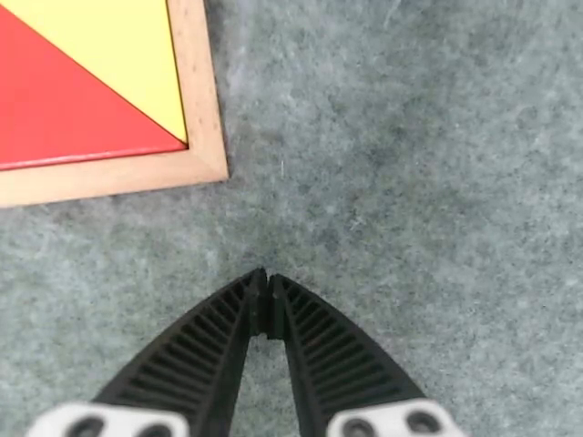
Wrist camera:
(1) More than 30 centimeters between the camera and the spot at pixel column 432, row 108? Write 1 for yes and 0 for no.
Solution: 0
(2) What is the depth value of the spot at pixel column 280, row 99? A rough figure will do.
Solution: about 13 centimeters
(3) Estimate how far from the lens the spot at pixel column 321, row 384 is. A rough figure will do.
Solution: about 8 centimeters
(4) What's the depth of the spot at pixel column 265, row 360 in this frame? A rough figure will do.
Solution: about 13 centimeters
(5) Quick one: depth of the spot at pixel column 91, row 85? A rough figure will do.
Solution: about 11 centimeters
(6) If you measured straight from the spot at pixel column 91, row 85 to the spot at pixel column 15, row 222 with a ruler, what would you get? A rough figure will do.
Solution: about 5 centimeters
